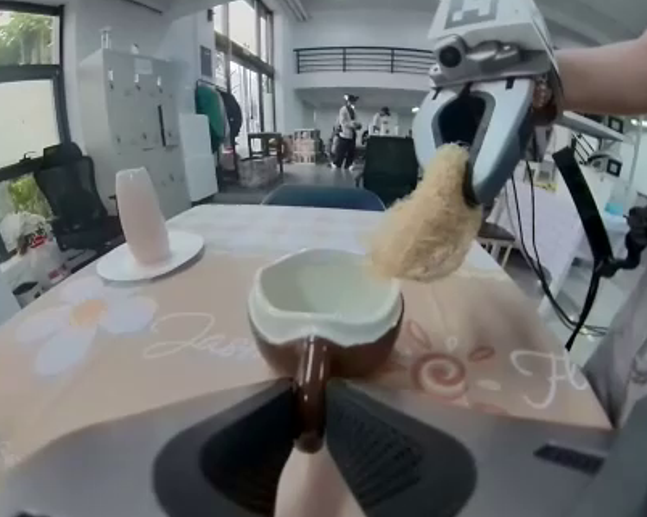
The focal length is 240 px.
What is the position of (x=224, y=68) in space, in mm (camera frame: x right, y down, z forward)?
(-1539, -3054, 3121)

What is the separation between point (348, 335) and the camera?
0.403ft

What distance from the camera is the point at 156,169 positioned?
1.908 meters

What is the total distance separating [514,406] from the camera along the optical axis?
0.131 metres

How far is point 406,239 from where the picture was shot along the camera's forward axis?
5.49 inches

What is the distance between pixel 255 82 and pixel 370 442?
5362mm

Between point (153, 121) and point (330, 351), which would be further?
point (153, 121)

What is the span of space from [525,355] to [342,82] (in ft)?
17.903

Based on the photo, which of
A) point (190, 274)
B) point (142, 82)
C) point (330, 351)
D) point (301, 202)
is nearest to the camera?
point (330, 351)

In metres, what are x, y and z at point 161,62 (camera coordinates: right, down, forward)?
(-1.513, -1.894, 1.658)

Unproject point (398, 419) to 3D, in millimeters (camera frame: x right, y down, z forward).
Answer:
(24, 51, 67)

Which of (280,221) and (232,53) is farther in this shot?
(232,53)

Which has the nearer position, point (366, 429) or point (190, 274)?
point (366, 429)

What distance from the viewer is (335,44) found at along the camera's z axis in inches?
156.69

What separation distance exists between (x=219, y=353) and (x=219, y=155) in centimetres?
344.0

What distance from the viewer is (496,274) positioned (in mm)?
286

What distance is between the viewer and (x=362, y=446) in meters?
0.075

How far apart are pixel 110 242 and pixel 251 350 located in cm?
206.3

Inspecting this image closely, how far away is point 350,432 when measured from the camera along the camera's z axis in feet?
0.272

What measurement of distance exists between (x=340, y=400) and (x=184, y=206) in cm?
277.8

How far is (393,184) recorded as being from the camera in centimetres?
207.9

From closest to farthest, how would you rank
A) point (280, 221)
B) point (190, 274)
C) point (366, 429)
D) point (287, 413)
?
point (366, 429) → point (287, 413) → point (190, 274) → point (280, 221)

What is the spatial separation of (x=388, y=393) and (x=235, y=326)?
153 mm
